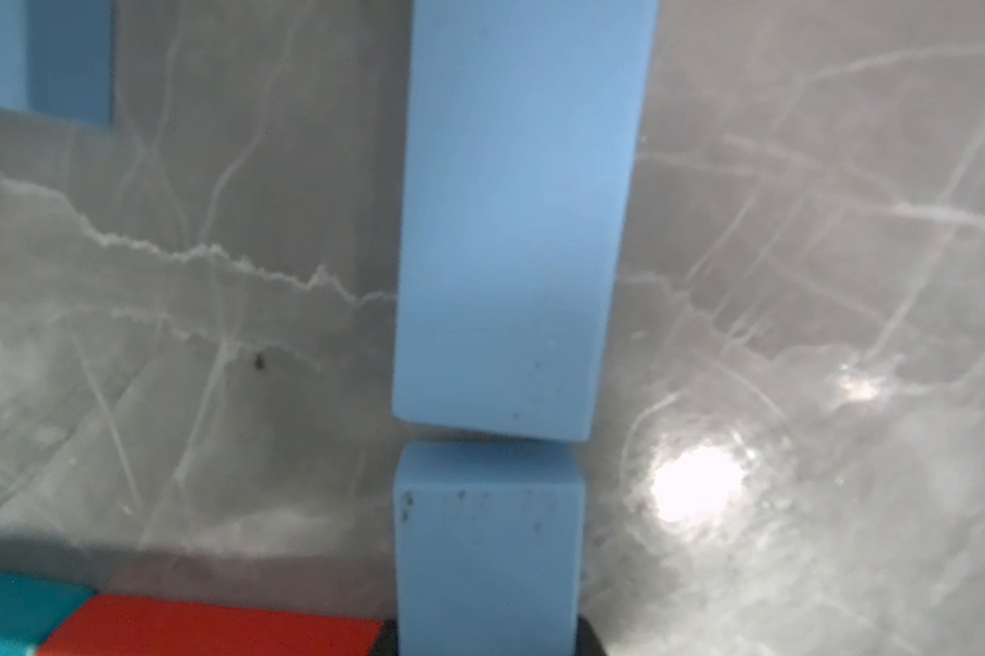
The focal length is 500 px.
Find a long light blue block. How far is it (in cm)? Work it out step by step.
Pixel: (491, 502)
Edge pixels: (399, 626), (575, 626)
Span in the image = 575 - 399 = 176 px
Physical span: about 2.8 cm
Distance = focal length * physical span / span in the image = 500 * 2.8 / 176 = 8.0 cm
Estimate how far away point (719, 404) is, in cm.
8.4
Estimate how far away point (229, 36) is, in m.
0.075
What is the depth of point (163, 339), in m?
0.088
